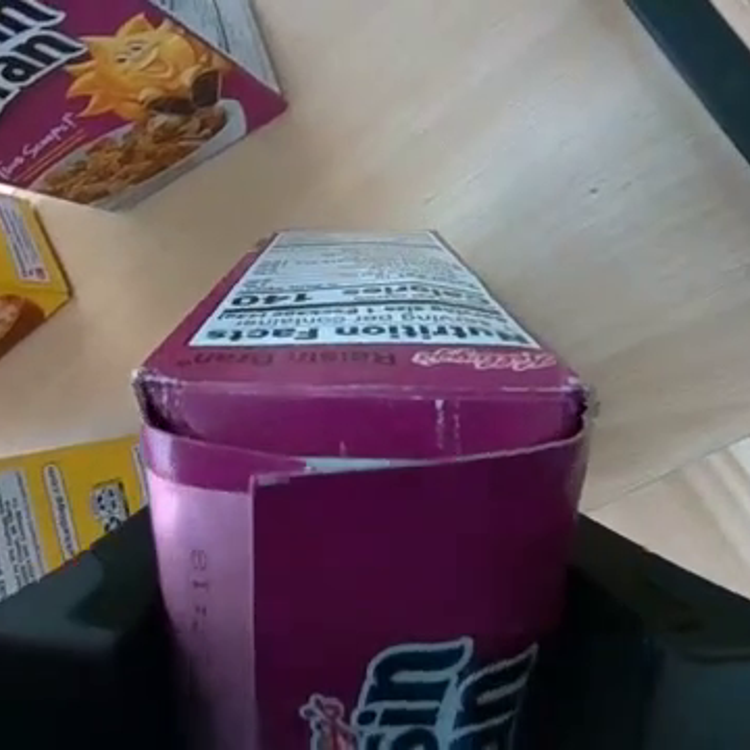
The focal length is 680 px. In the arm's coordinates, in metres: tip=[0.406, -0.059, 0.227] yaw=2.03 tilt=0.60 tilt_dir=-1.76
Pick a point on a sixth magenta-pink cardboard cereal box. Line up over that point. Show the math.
Sixth magenta-pink cardboard cereal box: pixel (365, 490)
Spot straight below the gripper: (482, 450)
Gap right in the image ≈ 0.023 m, after correcting for the viewing angle (in raw pixels, the point is left of the landing spot)
Gap up in the image ≈ 0.011 m, after correcting for the viewing angle (in raw pixels, the point is below the landing spot)
Image right, in the arm's axes = (cos(yaw), sin(yaw)) = (cos(2.03), sin(2.03)) = (-0.443, 0.896)
Image up, in the arm's axes = (-sin(yaw), cos(yaw)) = (-0.896, -0.443)
Move = gap right × image right + gap up × image up = 0.023 × (-0.443, 0.896) + 0.011 × (-0.896, -0.443) = (-0.020, 0.016) m
Goal = tip + move = (0.406, -0.059) + (-0.020, 0.016) = (0.386, -0.043) m
Length of the move = √((-0.020)² + 0.016²) = 0.026 m
Lined up before moving (within 0.02 m)? 0.026 ≥ 0.02, so no
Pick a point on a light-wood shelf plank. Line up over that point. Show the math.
Light-wood shelf plank: pixel (538, 230)
Spot straight below the gripper: (482, 450)
Gap right in the image ≈ 0.015 m
Gap up in the image ≈ 0.058 m
Image right, in the arm's axes = (cos(yaw), sin(yaw)) = (cos(2.03), sin(2.03)) = (-0.443, 0.896)
Image up, in the arm's axes = (-sin(yaw), cos(yaw)) = (-0.896, -0.443)
Move = gap right × image right + gap up × image up = 0.015 × (-0.443, 0.896) + 0.058 × (-0.896, -0.443) = (-0.059, -0.012) m
Goal = tip + move = (0.406, -0.059) + (-0.059, -0.012) = (0.347, -0.071) m
Length of the move = √((-0.059)² + (-0.012)²) = 0.060 m
Lined up before moving (within 0.02 m)? 0.060 ≥ 0.02, so no
